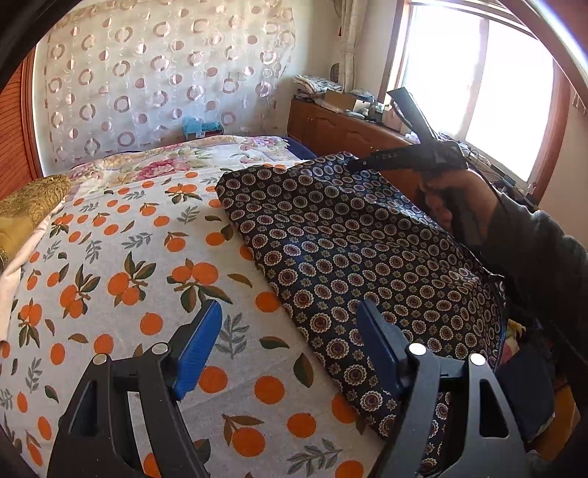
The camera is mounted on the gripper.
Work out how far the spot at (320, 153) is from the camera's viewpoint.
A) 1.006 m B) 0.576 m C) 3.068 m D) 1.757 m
D

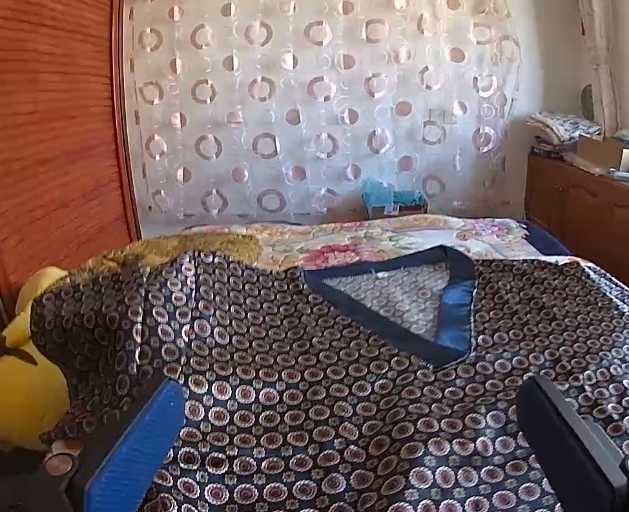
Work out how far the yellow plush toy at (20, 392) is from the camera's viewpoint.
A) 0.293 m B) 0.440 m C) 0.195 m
B

